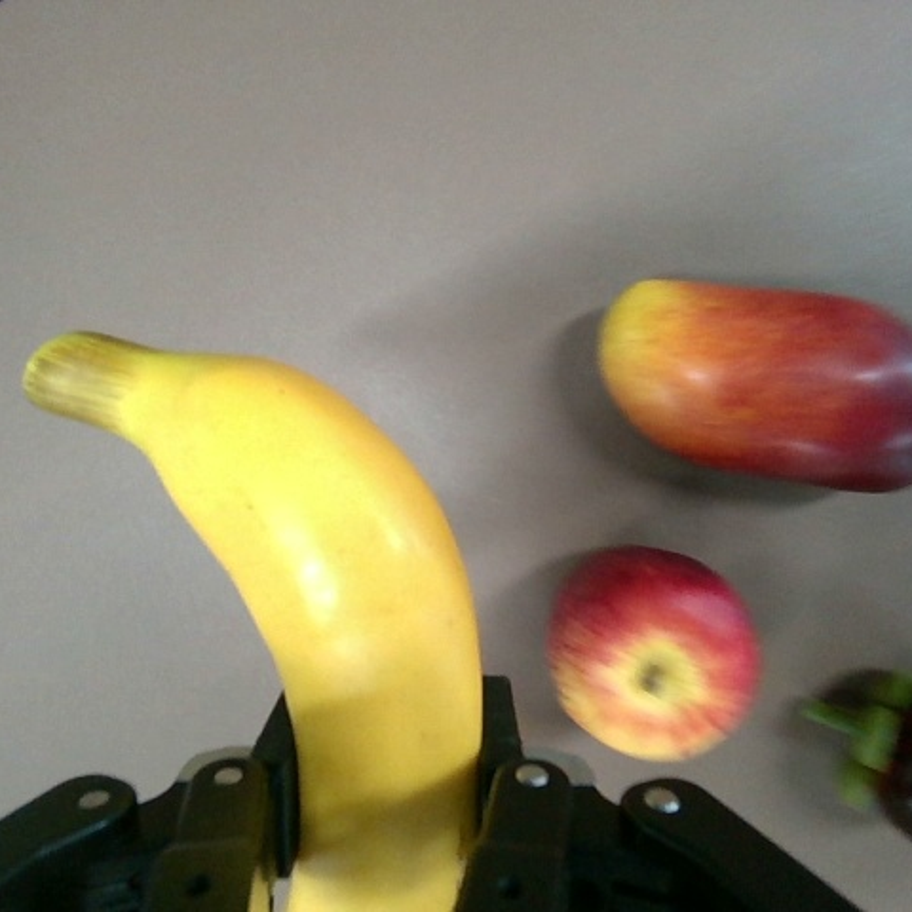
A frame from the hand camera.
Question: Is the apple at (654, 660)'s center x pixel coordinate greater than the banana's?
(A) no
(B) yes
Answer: (B)

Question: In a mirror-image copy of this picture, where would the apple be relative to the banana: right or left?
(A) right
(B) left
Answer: (B)

